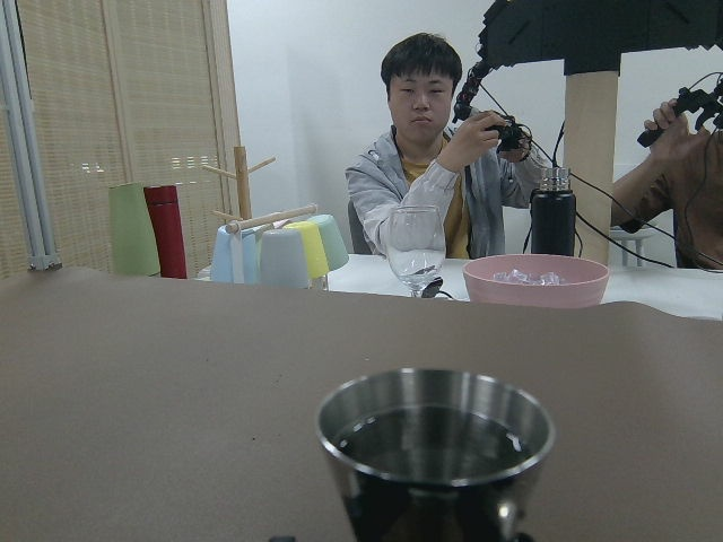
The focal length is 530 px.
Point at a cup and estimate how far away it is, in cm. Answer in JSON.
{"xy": [435, 451], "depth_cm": 12.2}
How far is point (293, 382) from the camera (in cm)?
39.7
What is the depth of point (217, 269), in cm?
80.3
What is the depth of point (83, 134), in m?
1.453
